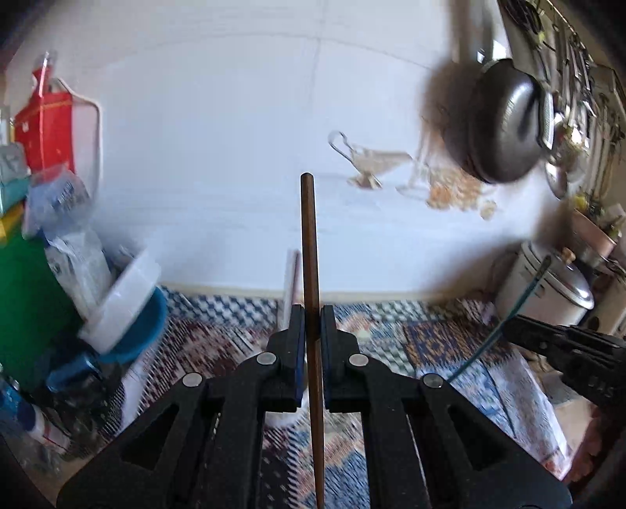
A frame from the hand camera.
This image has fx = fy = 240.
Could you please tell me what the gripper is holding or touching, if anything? A thin brown stick
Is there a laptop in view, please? No, there is no laptop in view.
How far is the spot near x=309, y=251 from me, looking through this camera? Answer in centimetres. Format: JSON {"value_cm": 13.0}
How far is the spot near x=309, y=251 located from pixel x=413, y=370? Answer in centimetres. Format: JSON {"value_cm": 35.7}
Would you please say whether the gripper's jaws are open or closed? The gripper is closed, with its jaws pinched together.
